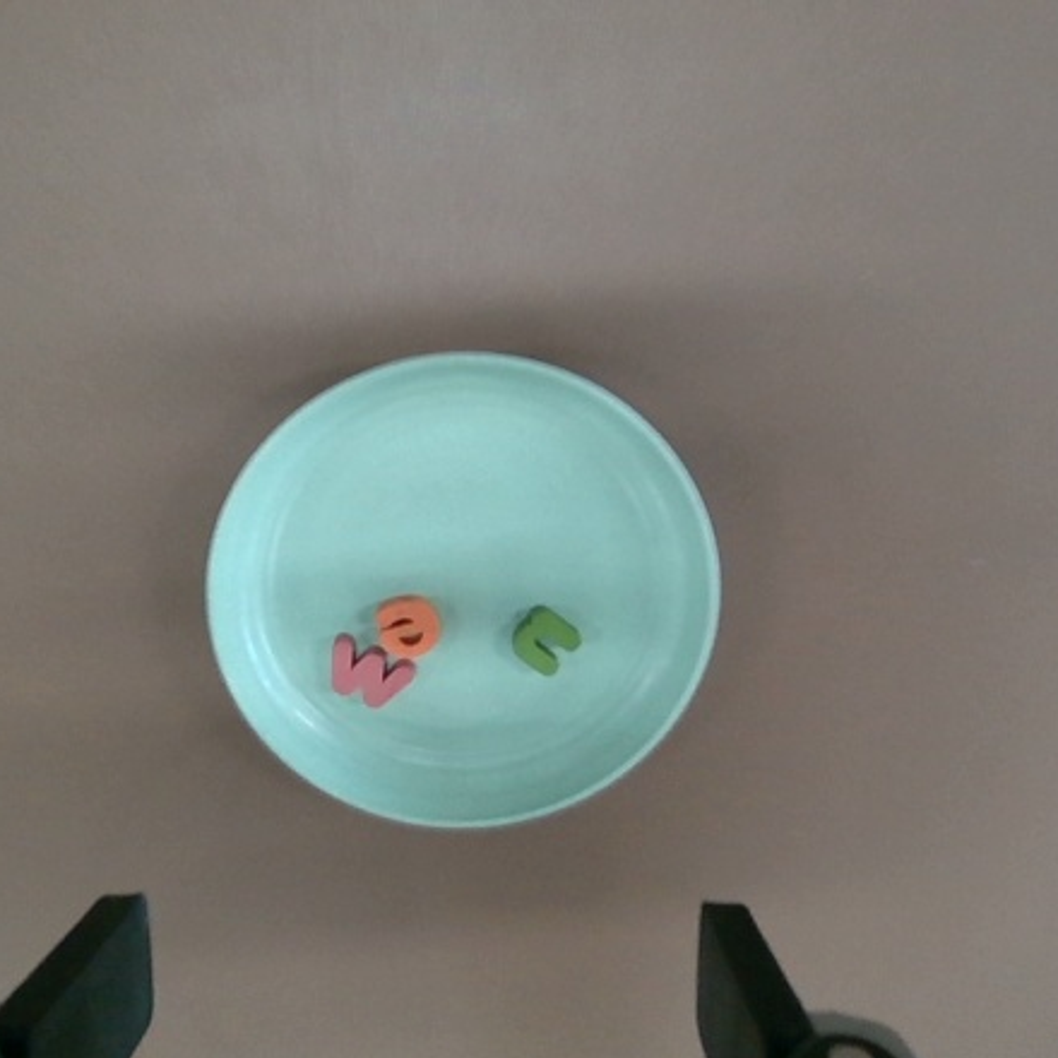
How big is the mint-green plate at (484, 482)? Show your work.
True size ~ 19.8 cm
Edge pixels: (207, 590), (717, 590)
Apparent size = 717 - 207 = 510 px
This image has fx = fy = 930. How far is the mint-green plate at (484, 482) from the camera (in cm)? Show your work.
Depth = focal length * true size / apparent size = 930 * 19.8 / 510 = 36.1 cm
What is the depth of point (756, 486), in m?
0.379
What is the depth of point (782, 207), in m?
0.342
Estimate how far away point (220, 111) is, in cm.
32.3
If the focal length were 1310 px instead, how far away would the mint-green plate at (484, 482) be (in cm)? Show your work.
Depth = focal length * true size / apparent size = 1310 * 19.8 / 510 = 50.9 cm
